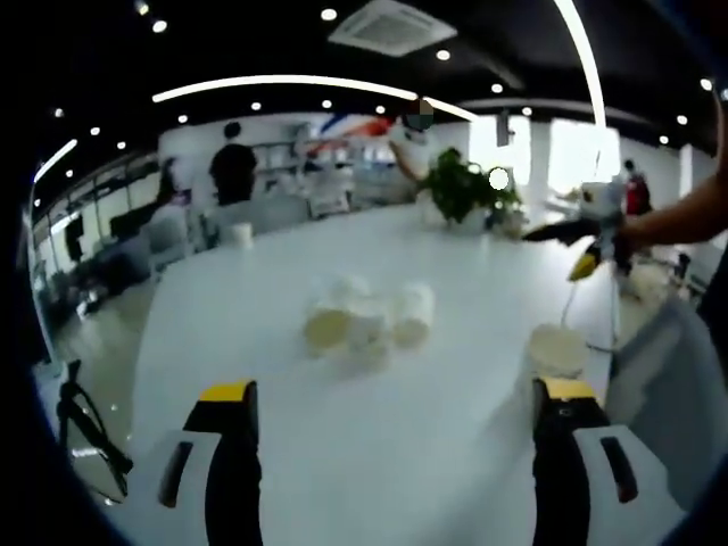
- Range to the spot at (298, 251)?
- Approximately 728 millimetres.
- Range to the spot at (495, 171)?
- Approximately 753 millimetres.
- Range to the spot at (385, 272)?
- Approximately 576 millimetres.
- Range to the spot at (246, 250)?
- Approximately 775 millimetres.
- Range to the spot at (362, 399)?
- Approximately 258 millimetres.
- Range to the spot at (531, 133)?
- Approximately 3997 millimetres.
